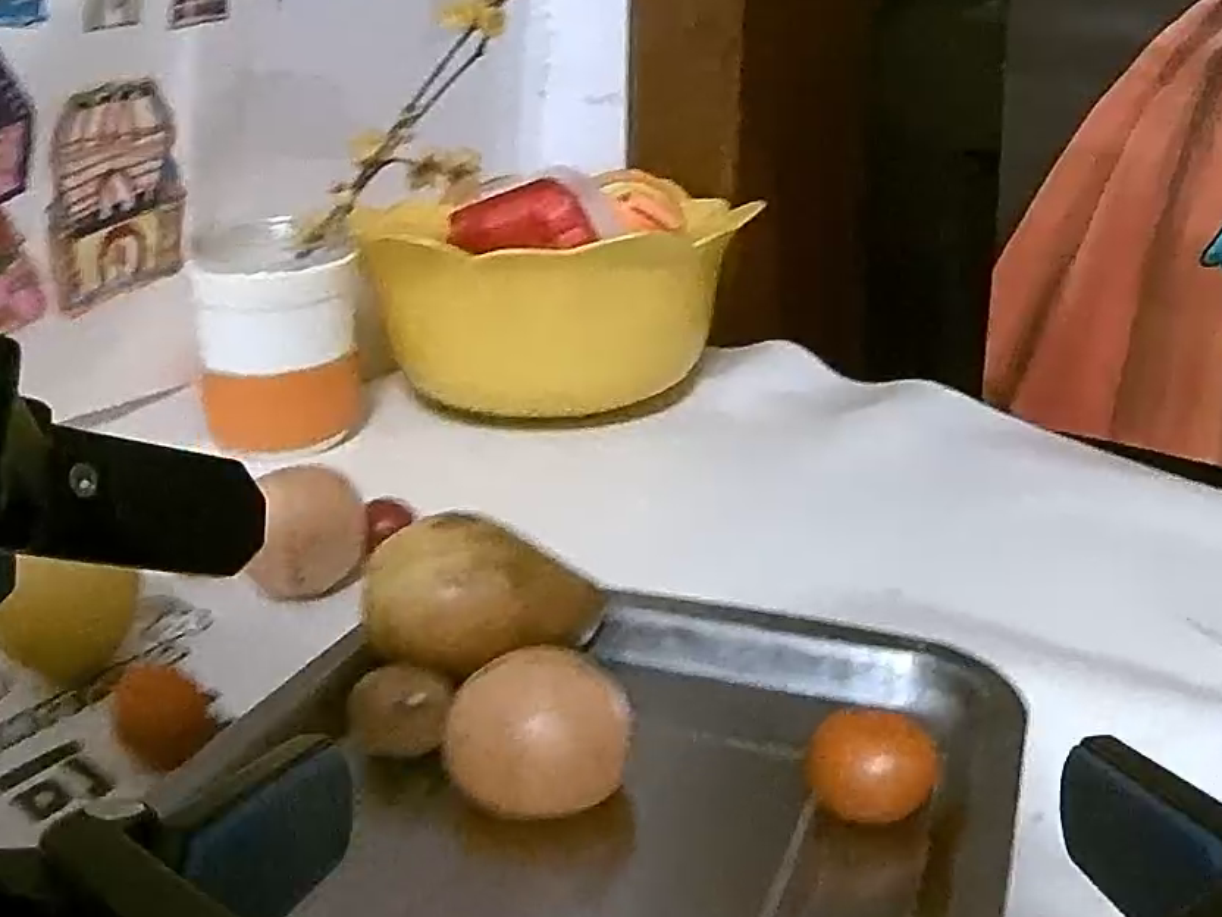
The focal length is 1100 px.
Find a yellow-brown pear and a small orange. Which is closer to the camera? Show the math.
Yellow-brown pear: at (475, 592), depth ≈ 30.8 cm
Small orange: at (871, 763), depth ≈ 26.7 cm
Comparison: 26.7 < 30.8
Closer: small orange
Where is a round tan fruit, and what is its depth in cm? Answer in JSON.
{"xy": [533, 731], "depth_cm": 26.4}
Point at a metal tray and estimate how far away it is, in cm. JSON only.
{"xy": [967, 695], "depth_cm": 31.4}
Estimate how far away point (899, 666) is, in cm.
32.7
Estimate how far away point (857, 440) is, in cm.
54.6
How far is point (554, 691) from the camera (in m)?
0.270
